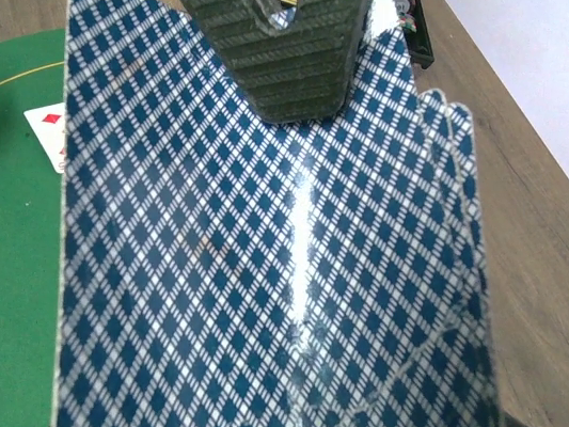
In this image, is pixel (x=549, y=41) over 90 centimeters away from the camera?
No.

